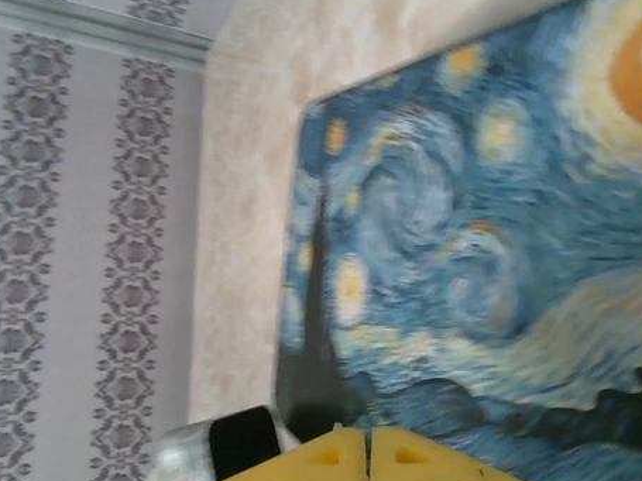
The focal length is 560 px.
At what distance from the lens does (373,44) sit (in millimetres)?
339

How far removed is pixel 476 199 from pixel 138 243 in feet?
2.295

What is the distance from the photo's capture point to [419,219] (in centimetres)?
14.7

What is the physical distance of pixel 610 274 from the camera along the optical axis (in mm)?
95

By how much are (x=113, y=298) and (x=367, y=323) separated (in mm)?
645

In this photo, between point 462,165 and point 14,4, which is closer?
point 462,165

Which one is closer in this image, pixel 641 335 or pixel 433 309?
pixel 641 335

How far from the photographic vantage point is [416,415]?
0.459 feet

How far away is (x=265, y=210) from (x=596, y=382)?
0.415m

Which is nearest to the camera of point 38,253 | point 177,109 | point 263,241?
point 263,241

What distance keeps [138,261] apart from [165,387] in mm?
171

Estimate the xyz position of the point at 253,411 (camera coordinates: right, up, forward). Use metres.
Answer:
(-0.025, -0.064, 0.208)

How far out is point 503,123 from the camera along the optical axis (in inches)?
4.82

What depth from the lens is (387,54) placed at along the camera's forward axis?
32.1 cm

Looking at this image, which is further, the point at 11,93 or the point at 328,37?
the point at 11,93

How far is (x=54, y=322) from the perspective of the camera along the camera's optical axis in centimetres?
71.0

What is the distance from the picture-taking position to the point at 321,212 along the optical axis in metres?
0.202

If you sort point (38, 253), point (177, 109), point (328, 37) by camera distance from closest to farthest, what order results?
1. point (328, 37)
2. point (38, 253)
3. point (177, 109)

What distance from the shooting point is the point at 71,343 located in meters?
0.714

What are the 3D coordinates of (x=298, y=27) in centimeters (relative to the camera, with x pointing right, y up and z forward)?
(-1.8, 17.6, 46.3)

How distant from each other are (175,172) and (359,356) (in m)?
0.687

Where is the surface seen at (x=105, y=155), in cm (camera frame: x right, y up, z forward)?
(-28.9, 11.4, 77.1)

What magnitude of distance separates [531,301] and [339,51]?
0.310m
